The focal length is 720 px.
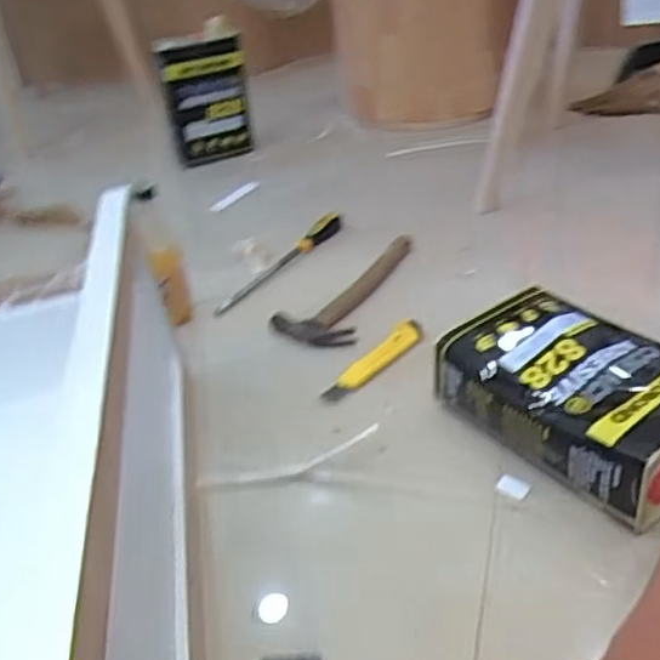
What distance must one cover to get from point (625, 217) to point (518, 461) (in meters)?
0.900

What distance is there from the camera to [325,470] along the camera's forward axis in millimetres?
709

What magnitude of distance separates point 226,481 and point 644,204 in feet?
3.593

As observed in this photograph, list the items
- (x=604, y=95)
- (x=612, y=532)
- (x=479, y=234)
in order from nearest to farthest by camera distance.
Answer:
1. (x=612, y=532)
2. (x=479, y=234)
3. (x=604, y=95)

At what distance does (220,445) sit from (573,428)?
35.2 centimetres

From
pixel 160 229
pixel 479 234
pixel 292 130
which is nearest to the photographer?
pixel 160 229

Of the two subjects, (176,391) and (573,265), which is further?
(573,265)

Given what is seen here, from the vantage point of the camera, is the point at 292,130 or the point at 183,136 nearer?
the point at 183,136

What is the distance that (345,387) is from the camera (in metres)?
0.811

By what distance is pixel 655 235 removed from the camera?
140.2 centimetres

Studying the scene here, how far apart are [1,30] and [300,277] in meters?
1.602

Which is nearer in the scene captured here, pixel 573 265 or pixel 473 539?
pixel 473 539

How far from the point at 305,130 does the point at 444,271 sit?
2.870 ft

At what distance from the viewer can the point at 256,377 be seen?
86.5 cm

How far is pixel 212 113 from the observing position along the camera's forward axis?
1.448m

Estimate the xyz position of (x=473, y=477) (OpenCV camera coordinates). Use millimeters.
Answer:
(136, 139, 682)

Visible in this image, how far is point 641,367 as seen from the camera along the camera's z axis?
67.4 cm

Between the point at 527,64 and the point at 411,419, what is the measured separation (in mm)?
786

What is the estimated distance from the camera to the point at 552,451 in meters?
0.655

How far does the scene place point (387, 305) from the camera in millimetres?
935

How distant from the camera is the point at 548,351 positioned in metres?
0.694

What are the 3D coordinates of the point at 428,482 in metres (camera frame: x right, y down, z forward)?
(0.094, 0.145, 0.686)

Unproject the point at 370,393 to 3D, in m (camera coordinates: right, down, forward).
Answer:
(0.045, 0.070, 0.796)
